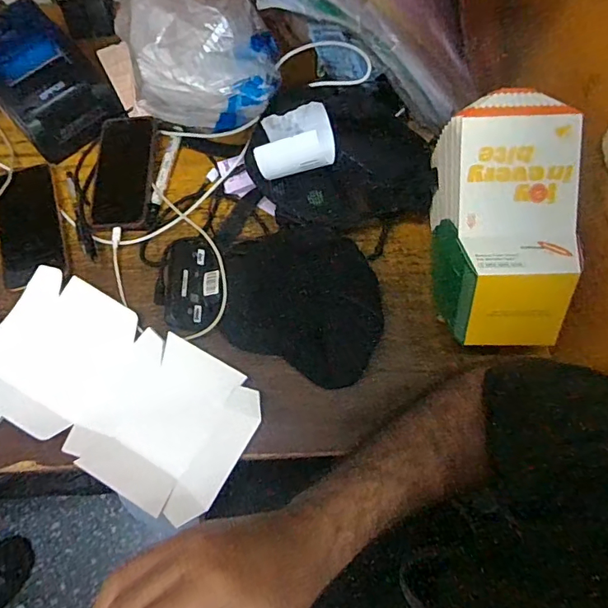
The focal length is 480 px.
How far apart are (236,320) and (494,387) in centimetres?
29.6

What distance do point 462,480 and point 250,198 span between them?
17.00 inches

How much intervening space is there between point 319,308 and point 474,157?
242 millimetres

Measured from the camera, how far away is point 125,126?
657 mm

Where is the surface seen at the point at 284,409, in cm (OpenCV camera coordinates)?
(-2.2, 12.3, 55.5)

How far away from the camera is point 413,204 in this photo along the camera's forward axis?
614 mm

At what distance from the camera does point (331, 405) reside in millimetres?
553

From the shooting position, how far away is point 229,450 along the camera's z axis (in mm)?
526

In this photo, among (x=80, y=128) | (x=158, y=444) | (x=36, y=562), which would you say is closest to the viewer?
(x=158, y=444)

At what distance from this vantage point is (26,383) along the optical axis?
544 mm

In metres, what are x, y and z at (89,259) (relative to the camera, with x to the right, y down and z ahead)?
(-0.273, -0.056, 0.609)

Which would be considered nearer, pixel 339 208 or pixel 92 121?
pixel 339 208

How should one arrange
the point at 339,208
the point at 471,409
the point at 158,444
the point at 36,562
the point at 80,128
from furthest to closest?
1. the point at 36,562
2. the point at 80,128
3. the point at 339,208
4. the point at 158,444
5. the point at 471,409

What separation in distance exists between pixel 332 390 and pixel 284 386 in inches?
2.21

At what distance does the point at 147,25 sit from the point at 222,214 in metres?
0.225

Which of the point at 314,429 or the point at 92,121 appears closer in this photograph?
the point at 314,429

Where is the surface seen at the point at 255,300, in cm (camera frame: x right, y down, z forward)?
(-5.8, -0.4, 57.9)

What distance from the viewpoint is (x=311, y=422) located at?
1.799ft

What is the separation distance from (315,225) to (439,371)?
0.749 feet

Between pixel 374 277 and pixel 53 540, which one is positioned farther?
pixel 53 540

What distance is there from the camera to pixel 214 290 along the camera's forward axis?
56.9 cm

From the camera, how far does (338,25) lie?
556 mm

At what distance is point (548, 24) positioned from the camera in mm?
522
